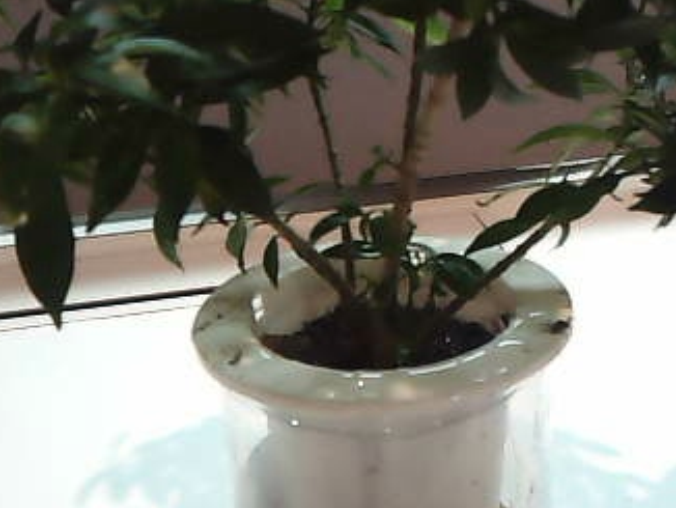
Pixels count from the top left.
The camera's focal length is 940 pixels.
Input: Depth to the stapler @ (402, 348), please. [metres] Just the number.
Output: not visible
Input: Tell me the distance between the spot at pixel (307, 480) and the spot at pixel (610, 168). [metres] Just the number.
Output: 0.119
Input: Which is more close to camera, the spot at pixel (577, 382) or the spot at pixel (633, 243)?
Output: spot at pixel (577, 382)
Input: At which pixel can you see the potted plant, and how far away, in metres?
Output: (392, 434), 0.242 metres
